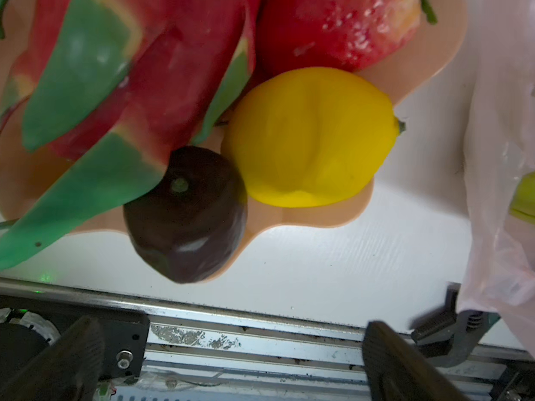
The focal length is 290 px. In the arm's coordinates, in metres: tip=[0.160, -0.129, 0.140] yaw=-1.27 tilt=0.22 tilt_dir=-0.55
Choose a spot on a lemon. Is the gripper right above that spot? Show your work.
Lemon: at (312, 133)
Where the gripper would land: (219, 262)
Offset right in the picture ≈ 0.041 m
Offset up in the picture ≈ 0.054 m
Picture right, in the arm's axes = (cos(yaw), sin(yaw)) = (cos(-1.27), sin(-1.27)) = (0.296, -0.955)
Picture up, in the arm's axes = (-sin(yaw), cos(yaw)) = (0.955, 0.296)
Move = offset right * picture right + offset up * picture up = 0.041 * (0.296, -0.955) + 0.054 * (0.955, 0.296) = (0.064, -0.023) m
New position = tip + move = (0.160, -0.129) + (0.064, -0.023) = (0.224, -0.152) m
Length of the move = sqrt(0.064^2 + (-0.023)^2) = 0.068 m
Lined up (within 0.02 m)? 0.068 >= 0.02, so no
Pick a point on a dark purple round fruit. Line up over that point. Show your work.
Dark purple round fruit: at (187, 218)
Where the gripper would land: (219, 262)
Offset right in the picture ≈ -0.014 m
Offset up in the picture ≈ 0.023 m
Picture right, in the arm's axes = (cos(yaw), sin(yaw)) = (cos(-1.27), sin(-1.27)) = (0.296, -0.955)
Picture up, in the arm's axes = (-sin(yaw), cos(yaw)) = (0.955, 0.296)
Move = offset right * picture right + offset up * picture up = -0.014 * (0.296, -0.955) + 0.023 * (0.955, 0.296) = (0.018, 0.020) m
New position = tip + move = (0.160, -0.129) + (0.018, 0.020) = (0.178, -0.109) m
Length of the move = sqrt(0.018^2 + 0.020^2) = 0.027 m
Lined up before moving (within 0.02 m)? 0.027 >= 0.02, so no
